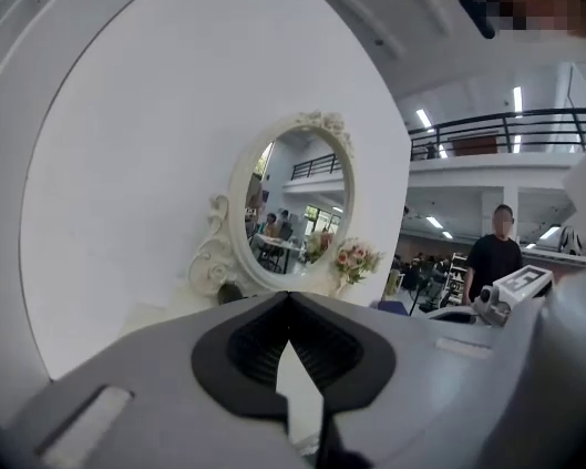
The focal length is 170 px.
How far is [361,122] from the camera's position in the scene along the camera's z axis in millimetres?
693

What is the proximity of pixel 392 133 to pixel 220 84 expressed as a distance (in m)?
1.033

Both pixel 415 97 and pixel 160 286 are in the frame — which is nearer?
pixel 160 286

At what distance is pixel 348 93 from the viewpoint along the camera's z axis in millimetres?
618

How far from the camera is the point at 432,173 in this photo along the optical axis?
2403mm

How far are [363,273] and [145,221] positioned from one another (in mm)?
793

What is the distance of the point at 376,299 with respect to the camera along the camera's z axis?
3.585 feet

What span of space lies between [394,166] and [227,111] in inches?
39.87

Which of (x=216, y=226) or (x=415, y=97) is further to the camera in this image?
(x=415, y=97)

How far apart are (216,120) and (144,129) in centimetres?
21.1

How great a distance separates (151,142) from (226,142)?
218 millimetres

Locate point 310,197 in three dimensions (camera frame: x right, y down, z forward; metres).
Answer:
(0.070, -0.142, 0.640)

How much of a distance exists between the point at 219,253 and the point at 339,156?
0.593 metres

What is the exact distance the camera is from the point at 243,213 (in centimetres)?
47.1

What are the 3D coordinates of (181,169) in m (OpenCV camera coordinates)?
(-0.309, -0.175, 0.384)

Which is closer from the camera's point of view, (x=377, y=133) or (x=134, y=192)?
(x=134, y=192)

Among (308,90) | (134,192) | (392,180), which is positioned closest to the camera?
(134,192)

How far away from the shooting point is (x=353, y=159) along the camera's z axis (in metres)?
0.645

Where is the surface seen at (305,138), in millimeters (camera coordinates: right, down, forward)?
(48, -359, 562)

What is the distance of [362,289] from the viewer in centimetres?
92.8

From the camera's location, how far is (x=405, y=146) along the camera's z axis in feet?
3.395

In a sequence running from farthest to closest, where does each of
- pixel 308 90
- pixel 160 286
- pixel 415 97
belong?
pixel 415 97 > pixel 308 90 > pixel 160 286

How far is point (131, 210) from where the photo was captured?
13.31 inches
